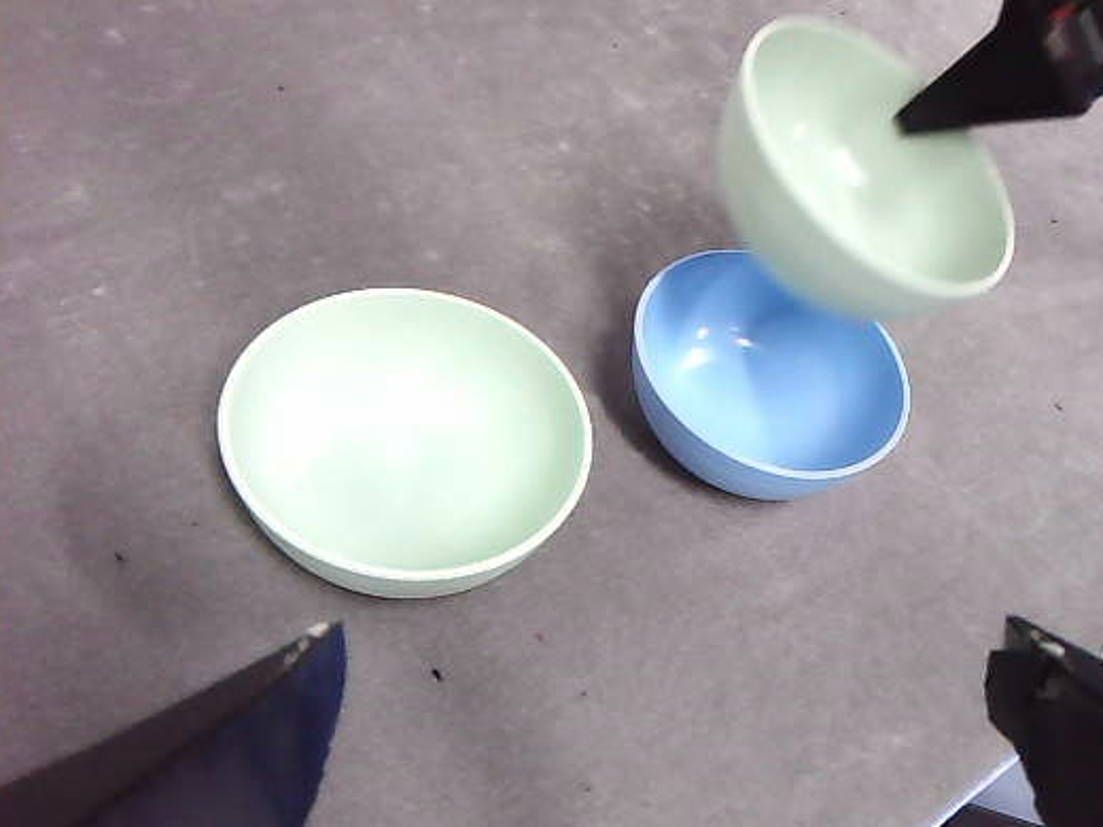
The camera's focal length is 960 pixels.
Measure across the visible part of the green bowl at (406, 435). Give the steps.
Actual span ≈ 13.5 cm
Edge pixels: (219, 443), (590, 443)
Span in the image = 590 − 219 = 371 px
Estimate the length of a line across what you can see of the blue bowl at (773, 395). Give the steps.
Actual span ≈ 12.9 cm
Edge pixels: (637, 318), (884, 453)
Span in the image = √((884 − 637)² + (453 − 318)²) = 281 px
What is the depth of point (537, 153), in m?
0.57
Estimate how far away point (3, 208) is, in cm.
43.7
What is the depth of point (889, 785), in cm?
40.3
